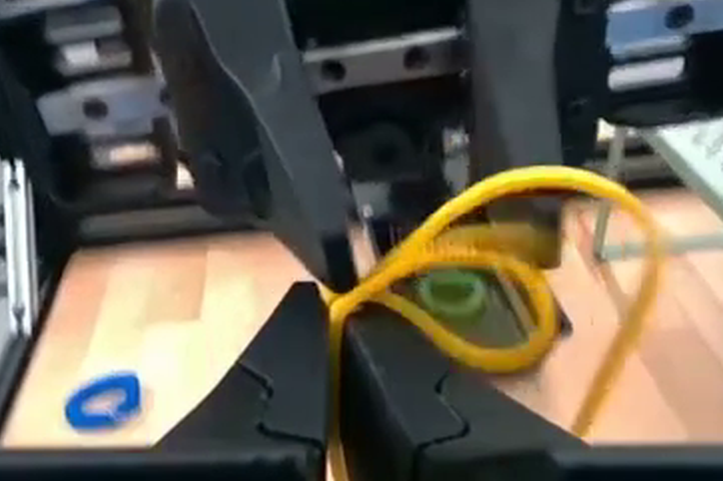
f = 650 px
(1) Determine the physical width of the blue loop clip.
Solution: 5.7 cm, roughly.
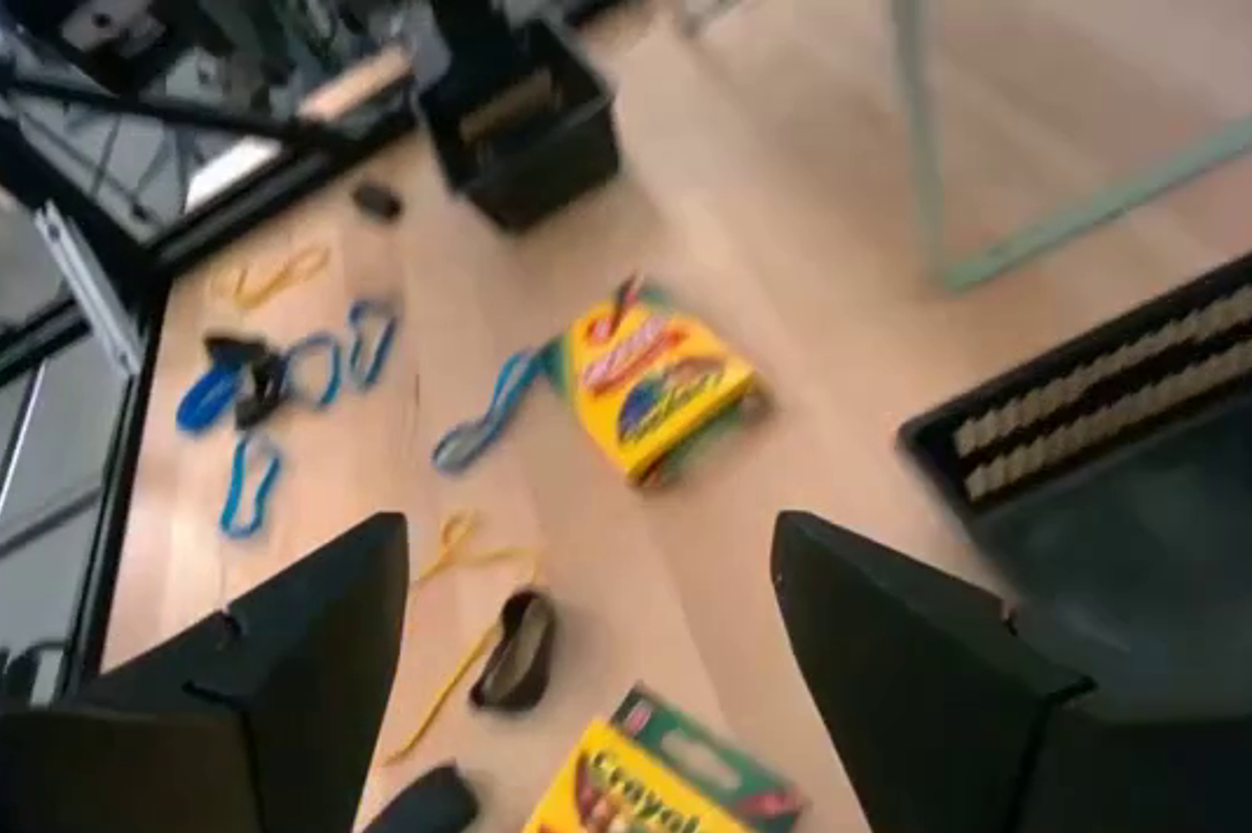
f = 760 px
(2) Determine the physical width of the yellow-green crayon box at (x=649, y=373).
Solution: 7.4 cm, roughly.
